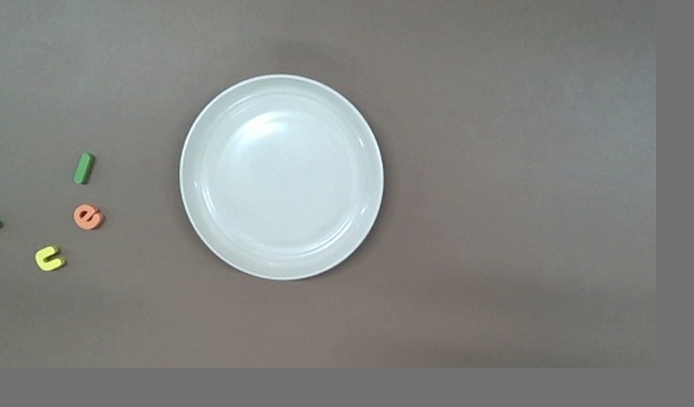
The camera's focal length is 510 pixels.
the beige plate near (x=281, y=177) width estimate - 20 cm.
